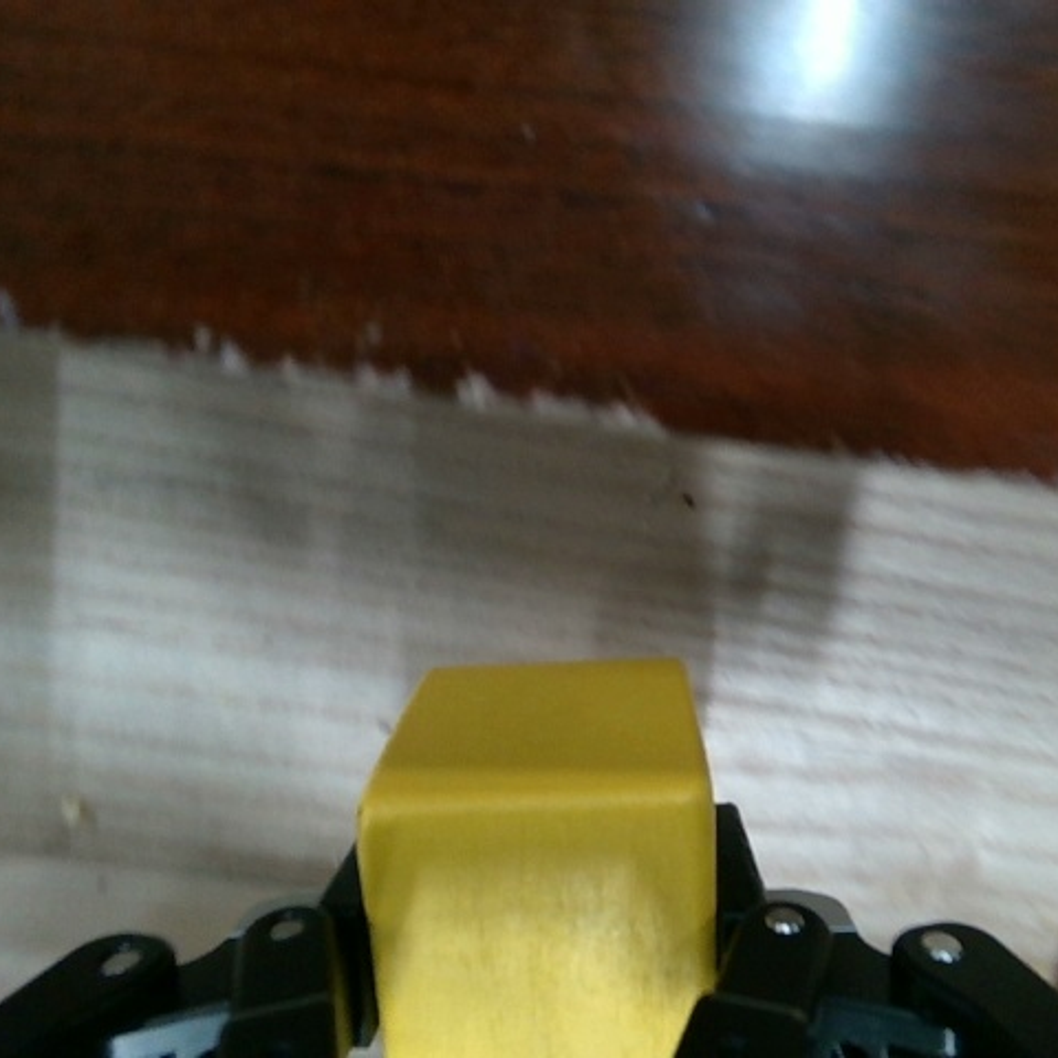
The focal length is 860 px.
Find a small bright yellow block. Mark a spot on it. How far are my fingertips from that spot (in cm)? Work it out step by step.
Where the fingertips would meet: pixel (557, 843), depth: about 16.4 cm
Small bright yellow block: pixel (536, 832), depth: about 11.5 cm
Forward = object depth - fingertip depth = 11.5 - 16.4 = -4.9 cm
Right of the fingertips: about 0.0 cm
Down from the fingertips: about -1.9 cm
Total distance = sqrt(forward^2 + right^2 + down^2) = sqrt((-4.9)^2 + 0.0^2 + (-1.9)^2) = 5.3 cm
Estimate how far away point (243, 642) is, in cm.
18.3
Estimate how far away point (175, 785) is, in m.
0.188
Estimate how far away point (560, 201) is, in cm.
10.5
